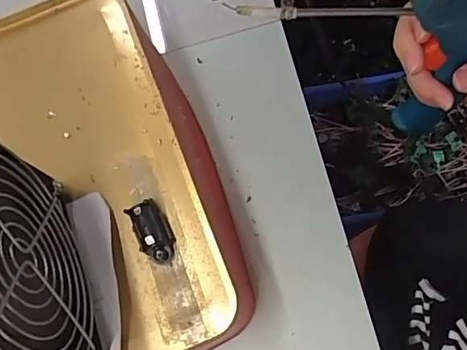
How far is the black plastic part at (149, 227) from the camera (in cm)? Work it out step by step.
Edges: (140, 202), (167, 264)
Physical span: about 3.7 cm
Span in pixels = sqrt((167 - 140)^2 + (264 - 202)^2) = 68 px
Focal length: about 480 px
Depth = focal length * physical span / span in pixels = 480 * 3.7 / 68 = 26.1 cm
